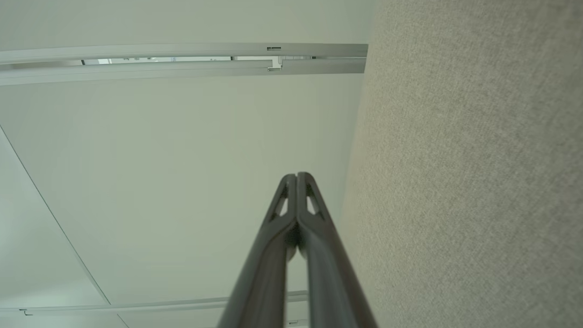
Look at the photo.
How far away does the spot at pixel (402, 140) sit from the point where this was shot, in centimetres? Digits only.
24.2

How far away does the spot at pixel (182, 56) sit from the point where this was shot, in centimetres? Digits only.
62.5

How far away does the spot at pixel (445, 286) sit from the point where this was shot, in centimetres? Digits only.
19.0

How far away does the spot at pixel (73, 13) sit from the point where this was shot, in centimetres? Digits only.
56.4

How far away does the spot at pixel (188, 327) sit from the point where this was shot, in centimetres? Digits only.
118.8

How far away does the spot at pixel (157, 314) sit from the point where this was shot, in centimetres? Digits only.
110.8

